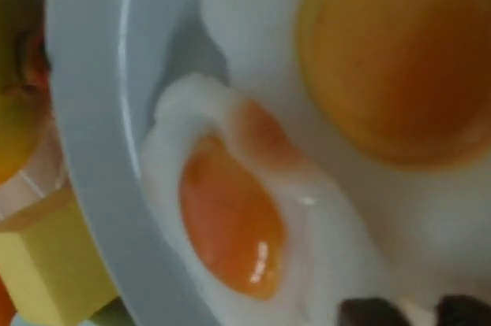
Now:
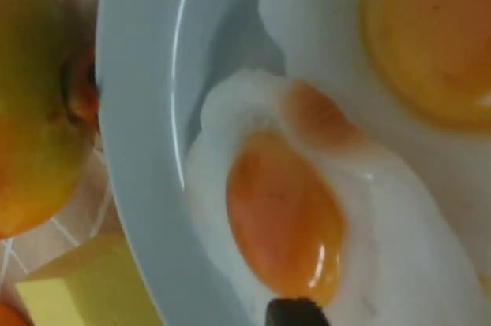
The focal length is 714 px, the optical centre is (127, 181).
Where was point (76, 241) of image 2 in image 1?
[42, 192]
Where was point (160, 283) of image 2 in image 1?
[111, 243]
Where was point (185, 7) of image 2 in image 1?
out of view
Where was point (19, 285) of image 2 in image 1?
out of view
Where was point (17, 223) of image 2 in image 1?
out of view
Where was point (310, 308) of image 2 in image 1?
on the gripper
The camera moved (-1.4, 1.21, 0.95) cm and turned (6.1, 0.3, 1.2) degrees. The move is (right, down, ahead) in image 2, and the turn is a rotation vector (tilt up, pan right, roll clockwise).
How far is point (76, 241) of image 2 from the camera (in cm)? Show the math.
In image 1: (42, 192)
Lens distortion: small
Without the rotation = (42, 192) rotated by (-6.1, -0.3, -1.2) degrees = (39, 270)
Shift in x = 39 - 76 = -37 px
Pixels from centre = 39 - 127 = -88 px
Depth = (focal length * move right - pixels from centre * move ahead) / shift = (714 * (-1.4) - (-88) * 0.95) / (-37) = (-999.6 - (-83.6)) / (-37) = -916 / (-37) = 24.8 cm
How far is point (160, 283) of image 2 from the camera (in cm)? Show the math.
In image 1: (111, 243)
Lens distortion: small
Without the rotation = (111, 243) rotated by (-6.1, -0.3, -1.2) degrees = (109, 321)
Shift in x = 109 - 160 = -51 px
Pixels from centre = 109 - 127 = -18 px
Depth = (focal length * move right - pixels from centre * move ahead) / shift = (714 * (-1.4) - (-18) * 0.95) / (-51) = (-999.6 - (-17.1)) / (-51) = -982.5 / (-51) = 19.3 cm
